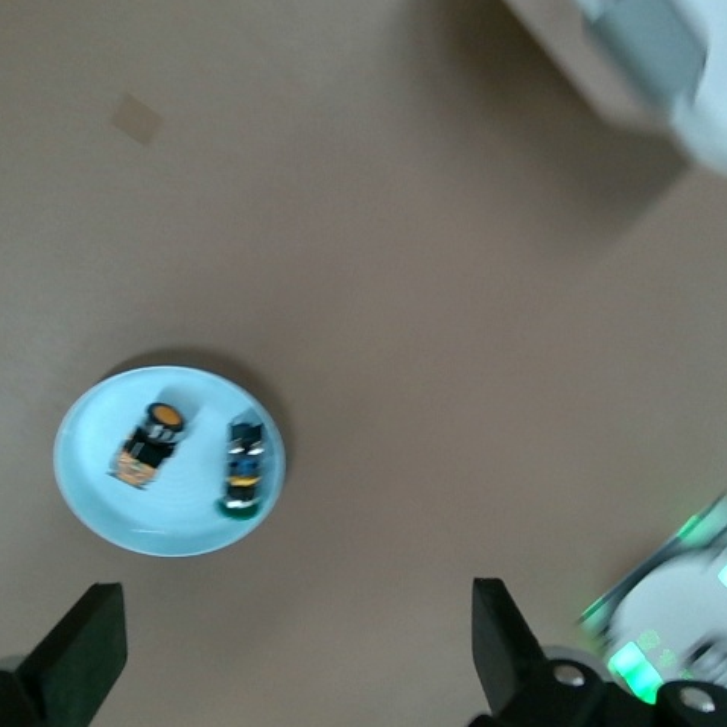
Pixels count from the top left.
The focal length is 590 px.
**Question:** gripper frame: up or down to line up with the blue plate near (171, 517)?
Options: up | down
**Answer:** down

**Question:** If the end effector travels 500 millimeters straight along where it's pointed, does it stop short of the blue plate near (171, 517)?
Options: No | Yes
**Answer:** No

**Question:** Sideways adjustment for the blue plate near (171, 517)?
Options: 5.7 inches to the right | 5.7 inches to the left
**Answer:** 5.7 inches to the left

